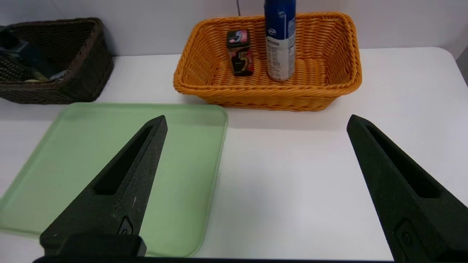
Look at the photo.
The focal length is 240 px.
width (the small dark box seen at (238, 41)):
40 mm
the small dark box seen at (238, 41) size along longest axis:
84 mm
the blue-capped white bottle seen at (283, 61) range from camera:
409 mm
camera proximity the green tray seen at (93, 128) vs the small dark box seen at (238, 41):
the small dark box
